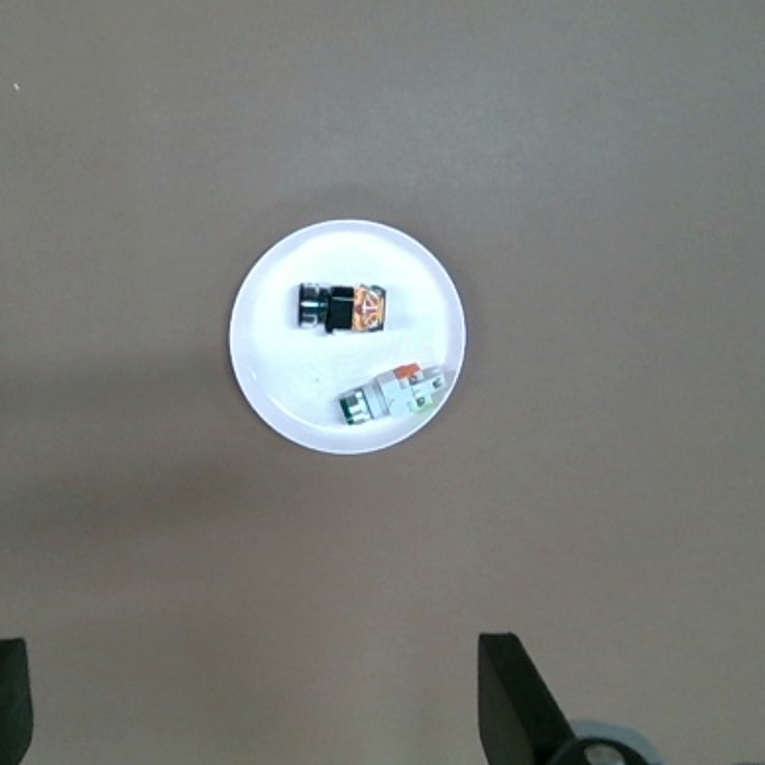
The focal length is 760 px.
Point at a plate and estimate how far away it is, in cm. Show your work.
Position in the image: (292, 368)
Endpoints: (229, 337), (465, 337)
Size in the image = 465 − 229 = 236 px
Physical size ≈ 18.7 cm
Distance = focal length × physical size ÷ size in the image = 760 × 18.7 ÷ 236 = 60.2 cm
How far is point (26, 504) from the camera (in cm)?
64.2
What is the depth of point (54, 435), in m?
0.631
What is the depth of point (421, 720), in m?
0.675
